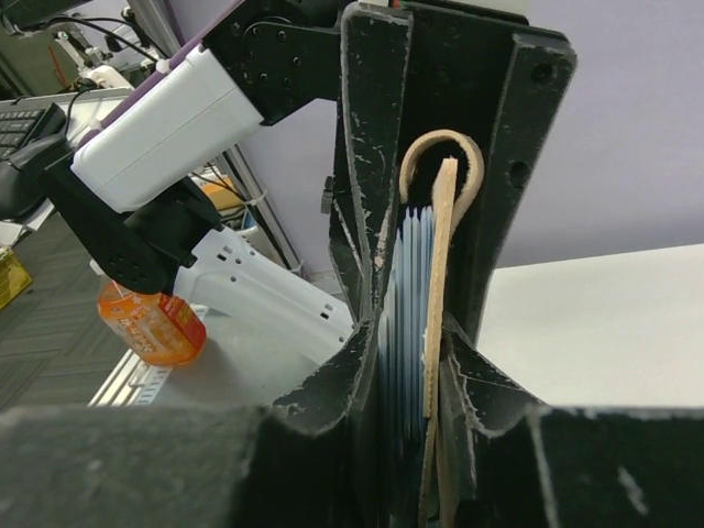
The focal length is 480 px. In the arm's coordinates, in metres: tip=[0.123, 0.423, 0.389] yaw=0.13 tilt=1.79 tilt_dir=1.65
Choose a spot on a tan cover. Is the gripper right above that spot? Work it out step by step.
Tan cover: pixel (436, 276)
Spot straight below the gripper: below the image
Gap right in the image ~ 0.014 m
Gap up in the image ~ -0.016 m (measured in the arm's xy plane; from this camera angle, the point appears above the landing spot)
Image right, in the arm's axes = (cos(yaw), sin(yaw)) = (cos(0.13), sin(0.13)) = (0.992, 0.130)
Image up, in the arm's axes = (-sin(yaw), cos(yaw)) = (-0.130, 0.992)
Move = gap right * image right + gap up * image up = 0.014 * (0.992, 0.130) + (-0.016) * (-0.130, 0.992) = (0.016, -0.014) m
Target = tip + move = (0.123, 0.423) + (0.016, -0.014) = (0.139, 0.409) m
Length of the move = sqrt(0.016**2 + (-0.014)**2) = 0.021 m
Lined up (within 0.02 m)? 0.021 >= 0.02, so no
